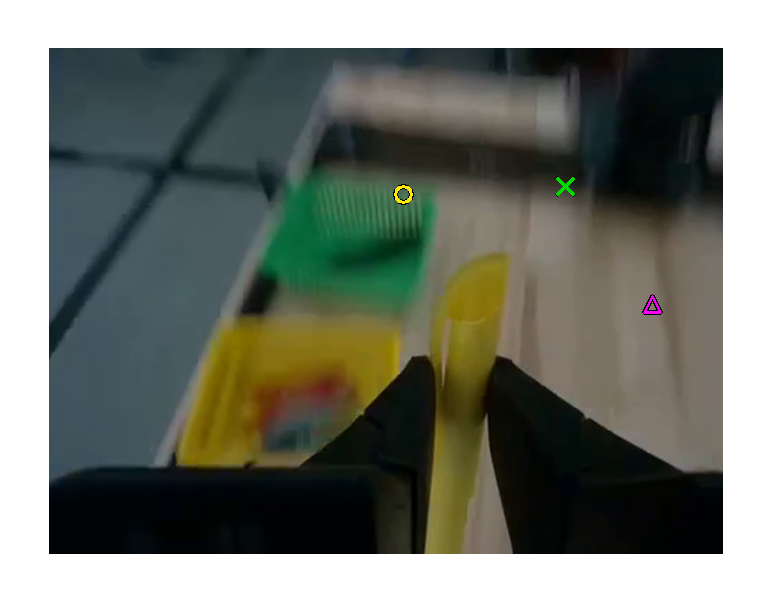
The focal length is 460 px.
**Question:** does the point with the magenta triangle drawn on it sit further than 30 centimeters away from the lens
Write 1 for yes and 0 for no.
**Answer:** 1

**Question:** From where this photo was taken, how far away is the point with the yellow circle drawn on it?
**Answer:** ~46.0 centimeters

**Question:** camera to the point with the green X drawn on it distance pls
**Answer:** ~50.5 centimeters

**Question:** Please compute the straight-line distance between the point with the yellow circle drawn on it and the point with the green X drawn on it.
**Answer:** ~19.3 centimeters

